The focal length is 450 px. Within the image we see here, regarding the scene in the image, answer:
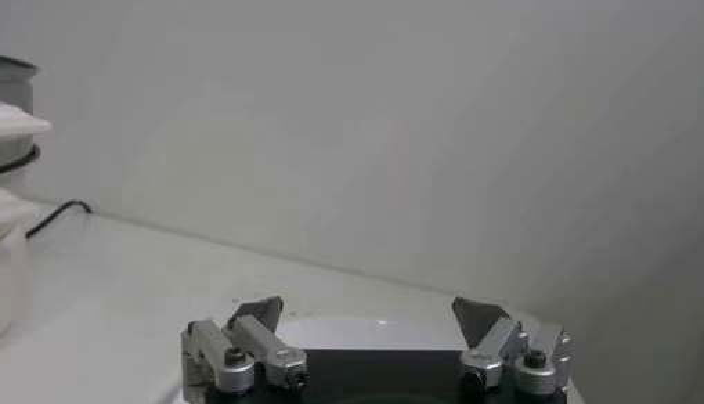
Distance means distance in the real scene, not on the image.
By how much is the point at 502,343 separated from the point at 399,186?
17.28 inches

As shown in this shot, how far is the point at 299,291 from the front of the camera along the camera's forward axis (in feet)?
1.840

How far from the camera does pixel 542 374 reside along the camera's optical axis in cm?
14.5

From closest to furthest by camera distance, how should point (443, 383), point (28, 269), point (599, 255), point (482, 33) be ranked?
point (443, 383) → point (28, 269) → point (482, 33) → point (599, 255)

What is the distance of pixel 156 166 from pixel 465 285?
1.528ft

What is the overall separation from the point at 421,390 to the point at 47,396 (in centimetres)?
31.9

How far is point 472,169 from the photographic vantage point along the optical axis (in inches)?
22.84

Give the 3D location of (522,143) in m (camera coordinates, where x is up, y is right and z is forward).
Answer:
(0.073, 0.211, 0.563)

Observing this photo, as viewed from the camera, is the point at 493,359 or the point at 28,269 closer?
the point at 493,359

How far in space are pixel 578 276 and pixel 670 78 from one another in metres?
0.260

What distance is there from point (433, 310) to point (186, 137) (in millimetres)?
408

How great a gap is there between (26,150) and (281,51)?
31.5cm

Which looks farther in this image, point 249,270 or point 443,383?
point 249,270

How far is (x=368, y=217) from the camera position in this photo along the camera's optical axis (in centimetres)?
61.6

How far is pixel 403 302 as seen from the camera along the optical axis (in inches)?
22.87

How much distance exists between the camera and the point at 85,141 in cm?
65.5

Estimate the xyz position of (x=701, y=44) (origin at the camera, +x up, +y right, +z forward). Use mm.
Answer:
(177, 395, 509)

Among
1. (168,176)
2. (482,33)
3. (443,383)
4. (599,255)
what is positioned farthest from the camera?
(168,176)

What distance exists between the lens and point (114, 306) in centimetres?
45.6

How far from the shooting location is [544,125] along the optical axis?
1.818ft

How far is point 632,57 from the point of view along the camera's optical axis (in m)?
0.522

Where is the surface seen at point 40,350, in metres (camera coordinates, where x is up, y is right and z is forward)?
(-0.124, -0.260, 0.373)

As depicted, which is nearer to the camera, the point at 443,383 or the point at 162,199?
the point at 443,383
